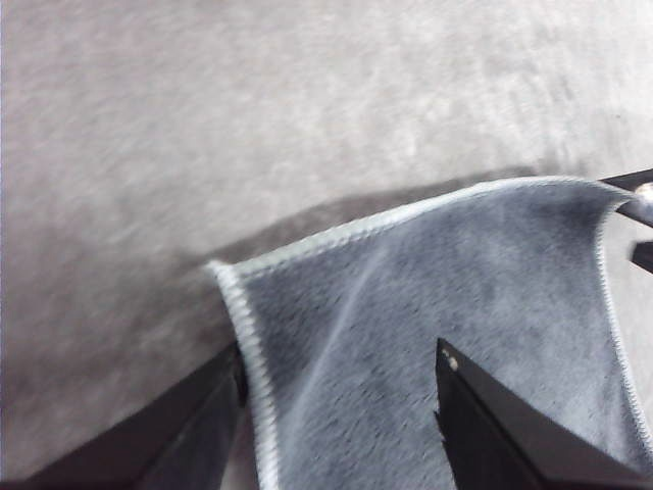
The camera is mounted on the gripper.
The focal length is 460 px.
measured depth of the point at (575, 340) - 10.3 inches.
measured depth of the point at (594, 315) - 11.0 inches.
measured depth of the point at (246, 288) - 5.0 inches.
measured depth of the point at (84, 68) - 4.8 inches.
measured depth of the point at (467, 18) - 9.4 inches.
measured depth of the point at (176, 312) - 5.0 inches.
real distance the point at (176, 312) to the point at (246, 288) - 0.8 inches.
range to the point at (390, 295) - 7.0 inches.
